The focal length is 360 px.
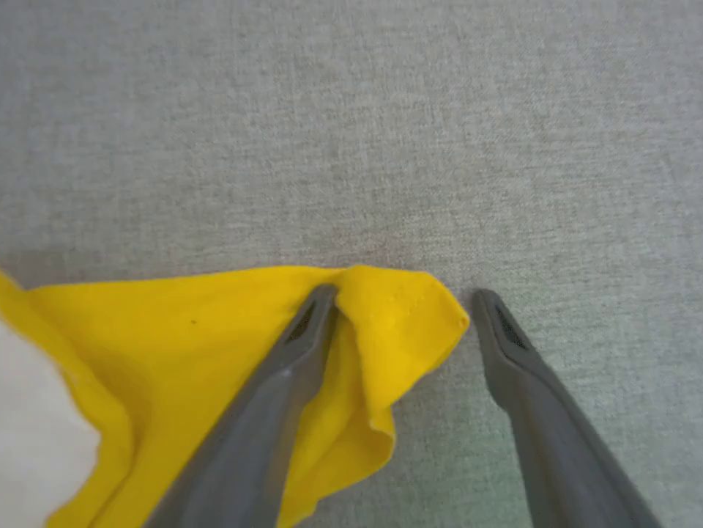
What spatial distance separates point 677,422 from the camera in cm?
8.9

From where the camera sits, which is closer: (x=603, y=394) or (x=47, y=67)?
(x=603, y=394)

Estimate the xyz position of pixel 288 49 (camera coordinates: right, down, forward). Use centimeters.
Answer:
(-1.8, -6.2, 10.6)

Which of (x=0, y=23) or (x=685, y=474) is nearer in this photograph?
(x=685, y=474)

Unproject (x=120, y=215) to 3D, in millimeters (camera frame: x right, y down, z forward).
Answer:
(-65, -14, 109)

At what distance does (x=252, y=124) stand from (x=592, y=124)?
9.8 cm

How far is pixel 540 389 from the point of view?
0.226ft

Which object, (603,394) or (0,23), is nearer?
(603,394)

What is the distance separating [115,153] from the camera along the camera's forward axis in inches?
4.34

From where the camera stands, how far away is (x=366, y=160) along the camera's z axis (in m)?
0.104

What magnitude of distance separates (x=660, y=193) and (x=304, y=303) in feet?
0.346

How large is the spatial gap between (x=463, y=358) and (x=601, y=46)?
10.2cm

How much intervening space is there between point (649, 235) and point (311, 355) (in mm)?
98

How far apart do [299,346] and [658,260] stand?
0.100 meters

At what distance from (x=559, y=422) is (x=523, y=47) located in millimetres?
102

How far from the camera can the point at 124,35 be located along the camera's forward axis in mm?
111

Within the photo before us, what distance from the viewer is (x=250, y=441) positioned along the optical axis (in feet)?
0.216

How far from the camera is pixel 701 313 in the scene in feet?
0.298

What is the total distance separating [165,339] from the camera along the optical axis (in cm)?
10.1

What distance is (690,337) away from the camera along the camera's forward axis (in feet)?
0.297

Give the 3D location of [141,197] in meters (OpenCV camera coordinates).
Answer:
(-0.059, -0.019, 0.109)
